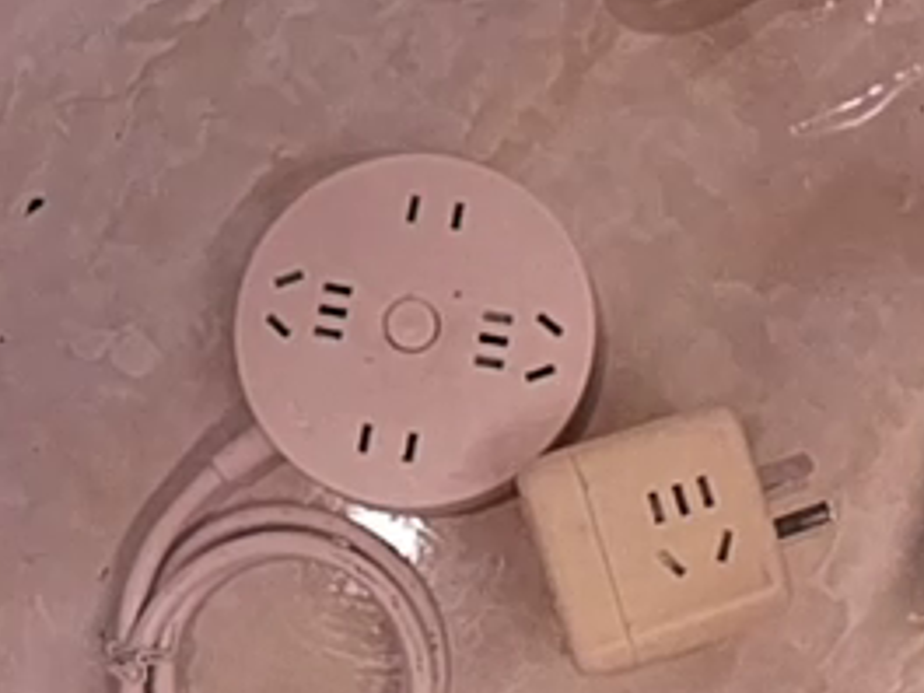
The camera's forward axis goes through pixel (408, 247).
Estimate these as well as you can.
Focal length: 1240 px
Q: Output the position of the beige cube adapter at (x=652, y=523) relative to the camera: x, y, z in mm, axes x right, y forward, z up.
A: (59, 291, -67)
